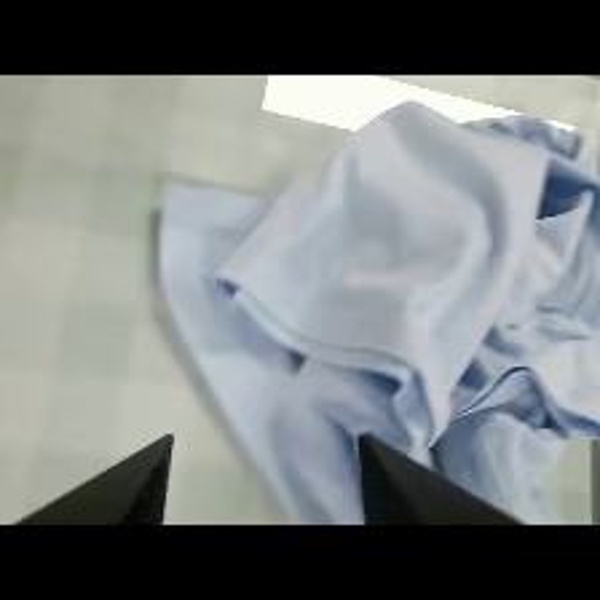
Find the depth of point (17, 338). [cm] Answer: 34.0cm.
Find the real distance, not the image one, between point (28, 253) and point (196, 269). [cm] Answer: 9.6cm.
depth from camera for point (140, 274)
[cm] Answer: 36.1cm.
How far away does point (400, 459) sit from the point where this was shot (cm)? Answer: 17.2cm.
